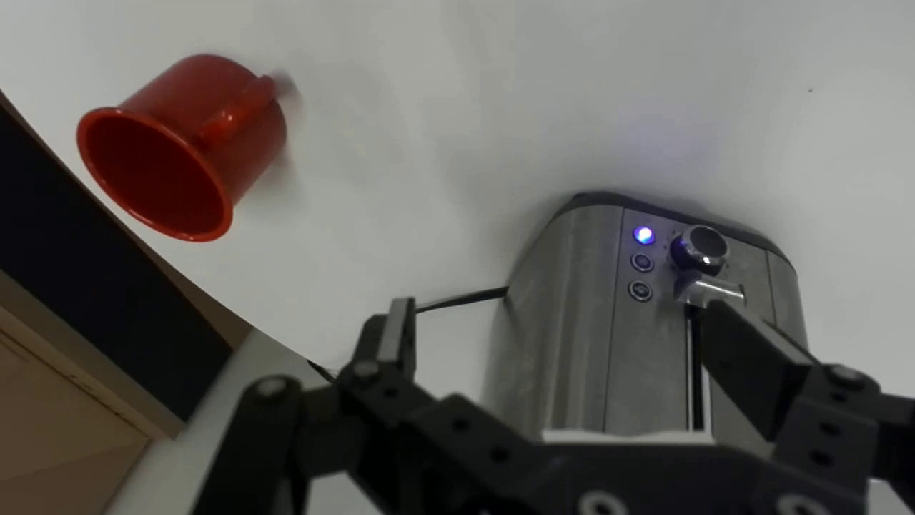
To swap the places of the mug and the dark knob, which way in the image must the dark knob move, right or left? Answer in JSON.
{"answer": "left"}
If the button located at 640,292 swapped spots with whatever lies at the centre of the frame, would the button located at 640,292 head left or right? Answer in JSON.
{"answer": "left"}
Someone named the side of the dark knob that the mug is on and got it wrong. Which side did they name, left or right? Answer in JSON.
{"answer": "right"}
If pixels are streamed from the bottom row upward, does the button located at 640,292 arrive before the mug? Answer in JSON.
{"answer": "yes"}
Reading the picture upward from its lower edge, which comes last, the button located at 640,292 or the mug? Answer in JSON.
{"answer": "the mug"}
